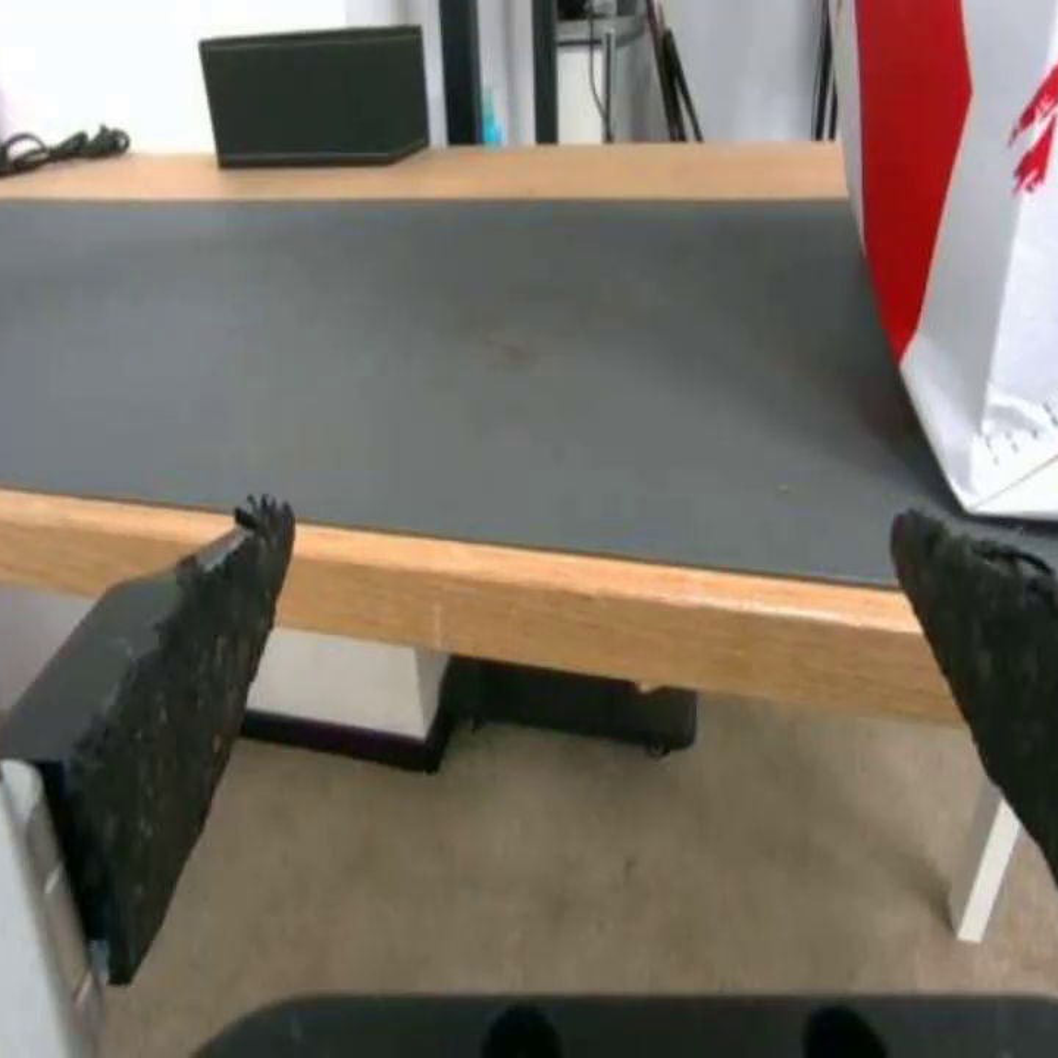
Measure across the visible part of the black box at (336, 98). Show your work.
Physical size ≈ 22.6 cm
Endpoints: (208, 107), (425, 92)
Size in pixels = √((425 - 208)² + (107 - 92)²) = 218 px
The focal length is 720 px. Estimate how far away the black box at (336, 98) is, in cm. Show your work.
Depth = focal length × physical size / size in pixels = 720 × 22.6 / 218 = 74.6 cm
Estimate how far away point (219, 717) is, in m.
0.101
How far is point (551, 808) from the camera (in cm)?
114.9
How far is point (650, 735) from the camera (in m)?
1.186
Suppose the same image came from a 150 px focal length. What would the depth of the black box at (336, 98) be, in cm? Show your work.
Depth = focal length × physical size / size in pixels = 150 × 22.6 / 218 = 15.6 cm
